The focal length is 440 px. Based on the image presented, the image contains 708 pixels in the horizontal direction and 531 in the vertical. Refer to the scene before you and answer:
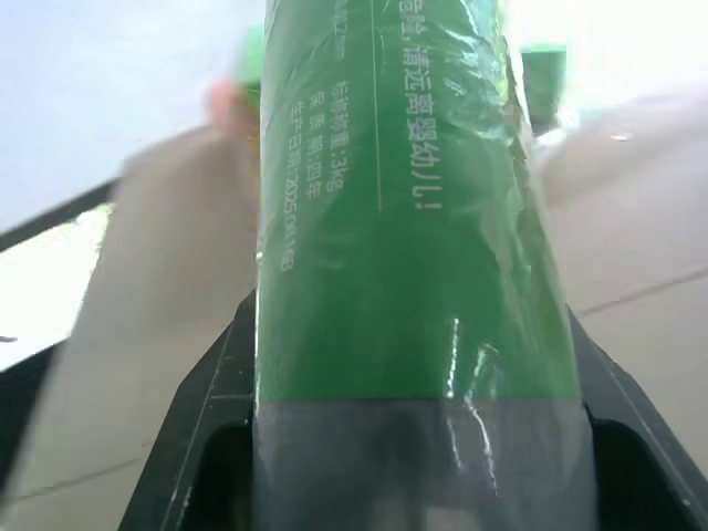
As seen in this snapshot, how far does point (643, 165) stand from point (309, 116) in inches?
11.34

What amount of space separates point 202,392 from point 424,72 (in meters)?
0.057

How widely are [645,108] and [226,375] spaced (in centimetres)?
35.5

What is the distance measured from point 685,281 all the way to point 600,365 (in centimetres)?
18.9

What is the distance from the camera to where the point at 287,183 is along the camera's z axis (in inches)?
2.44

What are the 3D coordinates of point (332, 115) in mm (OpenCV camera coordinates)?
(-3, -21, 61)

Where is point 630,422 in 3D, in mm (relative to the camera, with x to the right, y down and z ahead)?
(40, 23, 63)

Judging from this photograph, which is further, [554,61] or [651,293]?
[554,61]

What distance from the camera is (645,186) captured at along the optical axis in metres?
0.263

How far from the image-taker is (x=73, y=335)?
346 millimetres

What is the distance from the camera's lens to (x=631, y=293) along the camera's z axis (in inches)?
8.63

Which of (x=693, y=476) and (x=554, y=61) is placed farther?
(x=554, y=61)

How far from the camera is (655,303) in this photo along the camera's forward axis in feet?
0.695

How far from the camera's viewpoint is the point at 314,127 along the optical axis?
62mm

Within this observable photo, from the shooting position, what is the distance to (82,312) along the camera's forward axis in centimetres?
36.3

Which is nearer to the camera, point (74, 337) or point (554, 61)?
point (554, 61)

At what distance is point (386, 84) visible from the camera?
0.060 meters
